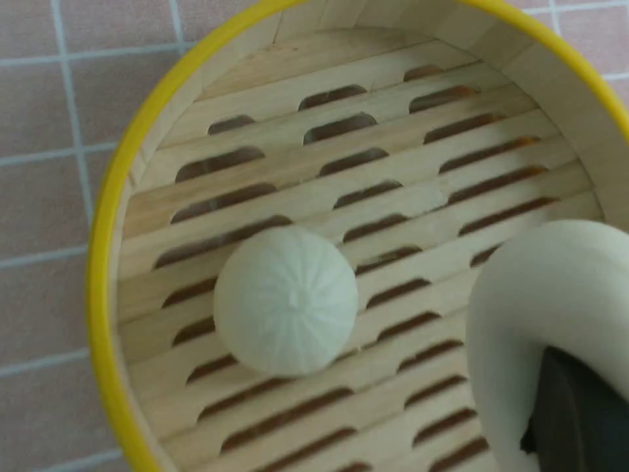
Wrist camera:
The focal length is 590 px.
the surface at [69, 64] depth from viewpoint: 0.259 meters.
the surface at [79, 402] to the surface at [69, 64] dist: 0.138 meters.
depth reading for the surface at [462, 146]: 0.263 meters.
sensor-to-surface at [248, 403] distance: 0.226 meters.
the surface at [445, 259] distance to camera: 0.250 meters.
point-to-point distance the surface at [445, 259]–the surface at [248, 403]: 0.100 meters.
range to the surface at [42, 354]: 0.237 meters.
